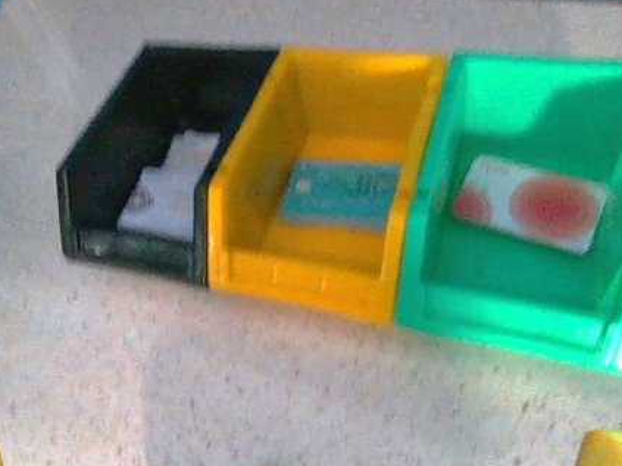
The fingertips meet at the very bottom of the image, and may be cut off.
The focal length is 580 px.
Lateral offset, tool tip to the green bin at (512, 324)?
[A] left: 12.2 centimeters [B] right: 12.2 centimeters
[B] right: 12.2 centimeters
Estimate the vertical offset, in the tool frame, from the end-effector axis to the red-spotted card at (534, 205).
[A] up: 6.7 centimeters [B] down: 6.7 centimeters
[B] down: 6.7 centimeters
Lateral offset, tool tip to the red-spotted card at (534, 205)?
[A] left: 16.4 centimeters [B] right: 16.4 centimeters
[B] right: 16.4 centimeters
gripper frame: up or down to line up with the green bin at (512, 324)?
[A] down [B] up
[A] down
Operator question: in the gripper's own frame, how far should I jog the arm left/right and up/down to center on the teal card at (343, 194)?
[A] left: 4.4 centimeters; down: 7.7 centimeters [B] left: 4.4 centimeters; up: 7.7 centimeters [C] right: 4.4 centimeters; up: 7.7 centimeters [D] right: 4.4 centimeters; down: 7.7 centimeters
[D] right: 4.4 centimeters; down: 7.7 centimeters
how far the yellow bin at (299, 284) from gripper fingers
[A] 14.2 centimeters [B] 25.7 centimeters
[B] 25.7 centimeters
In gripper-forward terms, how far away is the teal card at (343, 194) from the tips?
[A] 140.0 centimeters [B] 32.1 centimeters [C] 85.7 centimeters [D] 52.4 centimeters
[B] 32.1 centimeters
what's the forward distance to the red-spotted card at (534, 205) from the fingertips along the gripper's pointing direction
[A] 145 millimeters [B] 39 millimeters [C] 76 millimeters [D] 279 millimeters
[D] 279 millimeters
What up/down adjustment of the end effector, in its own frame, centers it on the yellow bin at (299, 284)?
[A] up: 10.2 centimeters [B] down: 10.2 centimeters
[B] down: 10.2 centimeters
